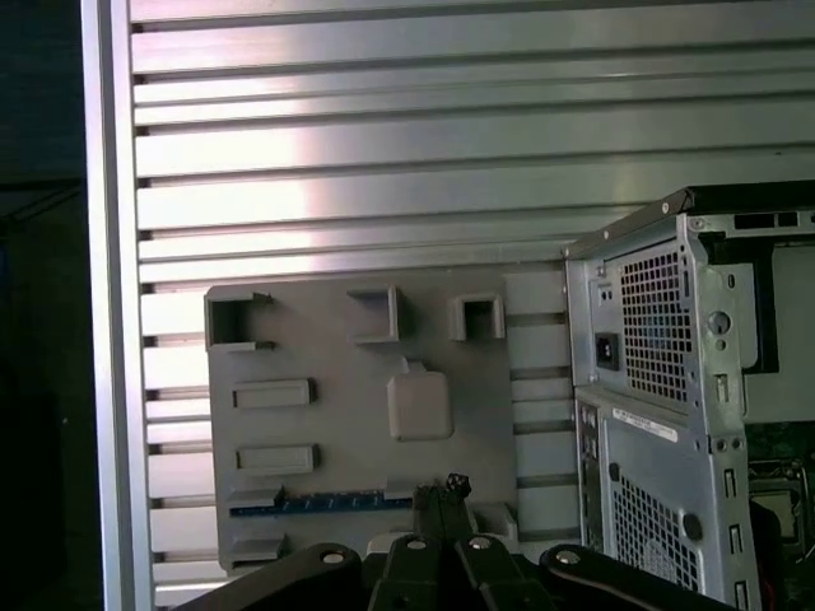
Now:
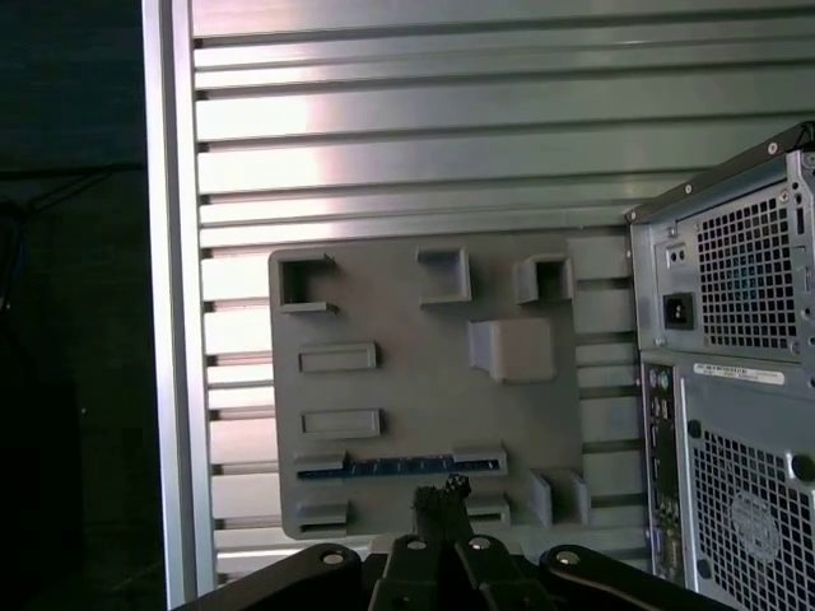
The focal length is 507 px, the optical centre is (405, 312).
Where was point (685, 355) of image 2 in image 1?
[610, 396]
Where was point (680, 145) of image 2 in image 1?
[618, 180]
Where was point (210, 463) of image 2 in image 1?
[149, 497]
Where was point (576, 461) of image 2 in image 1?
[509, 496]
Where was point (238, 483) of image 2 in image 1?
[177, 516]
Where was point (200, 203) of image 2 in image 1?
[140, 238]
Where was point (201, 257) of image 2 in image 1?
[141, 293]
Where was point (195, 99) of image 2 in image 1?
[135, 135]
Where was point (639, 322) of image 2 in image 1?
[574, 358]
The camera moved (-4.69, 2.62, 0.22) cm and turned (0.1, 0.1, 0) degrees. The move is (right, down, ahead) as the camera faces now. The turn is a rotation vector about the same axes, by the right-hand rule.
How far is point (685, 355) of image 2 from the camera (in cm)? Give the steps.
In image 1: (610, 396)
Lens distortion: small
Without the rotation = (610, 396) rotated by (-0.1, -0.1, 0) degrees = (609, 397)
Disparity in x = 609 - 685 = -76 px
Pixels from centre = 609 - 405 = 204 px
Depth = (focal length * move right - pixels from centre * move ahead) / disparity = (507 * (-4.69) - 204 * 0.22) / (-76) = (-2377.83 - 44.88) / (-76) = -2422.71 / (-76) = 31.9 cm
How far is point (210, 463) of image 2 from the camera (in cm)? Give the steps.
In image 1: (149, 497)
Lens distortion: small
Without the rotation = (149, 497) rotated by (-0.1, -0.1, 0) degrees = (148, 498)
Disparity in x = 148 - 210 = -62 px
Pixels from centre = 148 - 405 = -257 px
Depth = (focal length * move right - pixels from centre * move ahead) / disparity = (507 * (-4.69) - (-257) * 0.22) / (-62) = (-2377.83 - (-56.54)) / (-62) = -2321.29 / (-62) = 37.4 cm
